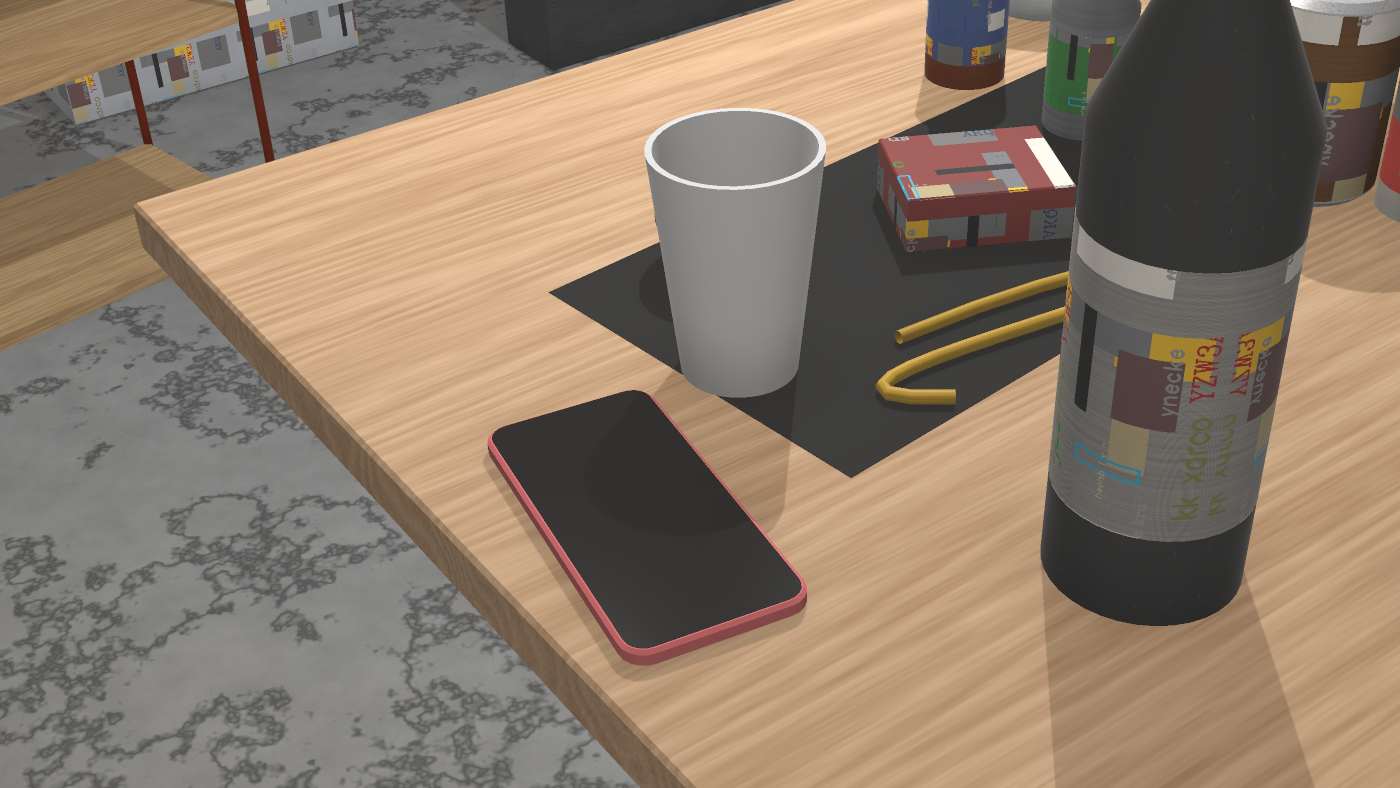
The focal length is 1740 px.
- Grasp planning: width of the cup?
(1) 14.2 cm
(2) 6.5 cm
- (2)
- How long is the cup physically?
(1) 21.4 cm
(2) 12.5 cm
(3) 36.7 cm
- (2)
- Tell me the distance from the viewpoint to the cup.
(1) 139.7 cm
(2) 71.3 cm
(3) 36.4 cm
- (2)
- So how far away from us is the phone in this picture?
(1) 123.6 cm
(2) 68.2 cm
(3) 224.0 cm
(4) 37.6 cm
- (2)
